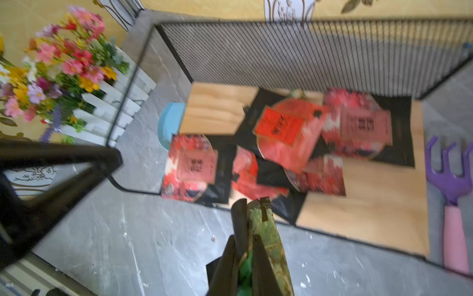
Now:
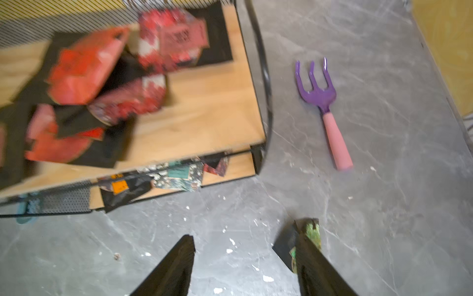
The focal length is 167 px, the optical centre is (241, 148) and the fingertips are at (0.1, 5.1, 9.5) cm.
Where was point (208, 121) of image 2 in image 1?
[374, 214]
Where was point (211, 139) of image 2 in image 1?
[375, 232]
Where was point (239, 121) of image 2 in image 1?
[405, 228]
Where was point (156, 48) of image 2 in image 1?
[337, 126]
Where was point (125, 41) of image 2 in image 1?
[322, 121]
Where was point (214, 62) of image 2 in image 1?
[394, 162]
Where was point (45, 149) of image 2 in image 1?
[244, 185]
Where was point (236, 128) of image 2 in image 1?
[401, 232]
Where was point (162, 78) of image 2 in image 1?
[341, 160]
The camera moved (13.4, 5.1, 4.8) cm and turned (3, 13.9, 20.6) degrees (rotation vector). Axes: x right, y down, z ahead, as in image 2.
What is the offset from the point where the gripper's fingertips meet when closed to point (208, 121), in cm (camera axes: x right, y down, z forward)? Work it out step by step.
Same point in image 1: (374, 214)
Lens distortion: small
With the camera's turn undone = (374, 214) rotated by (-3, -13.9, -20.6) degrees = (333, 175)
Shift in x = 333 − 208 = 125 px
Pixels from centre = 333 − 241 = 92 px
Depth = (focal length × move right − pixels from centre × move ahead) / shift = (167 × 13.4 − 92 × 4.8) / 125 = (2237.8 − 441.6) / 125 = 1796.2 / 125 = 14.4 cm
Right of the camera = (x − centre x) × depth / focal length = (208 − 241) × 14.4 / 167 = -2.8 cm
Down from the camera = (y − centre y) × depth / focal length = (121 − 148) × 14.4 / 167 = -2.3 cm
Offset = (right, down, depth) − fingertips = (-2.8, -2.3, 14.4) − (0.1, 5.1, 9.5) = (-2.9, -7.4, 4.9) cm
Between the fingers? no
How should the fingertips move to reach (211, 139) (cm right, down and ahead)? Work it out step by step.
Same point in image 1: (375, 232)
Lens distortion: small
With the camera's turn undone = (375, 232) rotated by (-3, -13.9, -20.6) degrees = (339, 190)
Shift in x = 339 − 211 = 128 px
Pixels from centre = 339 − 241 = 98 px
Depth = (focal length × move right − pixels from centre × move ahead) / shift = (167 × 13.4 − 98 × 4.8) / 128 = (2237.8 − 470.4) / 128 = 1767.4 / 128 = 13.8 cm
Right of the camera = (x − centre x) × depth / focal length = (211 − 241) × 13.8 / 167 = -2.5 cm
Down from the camera = (y − centre y) × depth / focal length = (139 − 148) × 13.8 / 167 = -0.7 cm
Offset = (right, down, depth) − fingertips = (-2.5, -0.7, 13.8) − (0.1, 5.1, 9.5) = (-2.6, -5.8, 4.3) cm
Between the fingers? no
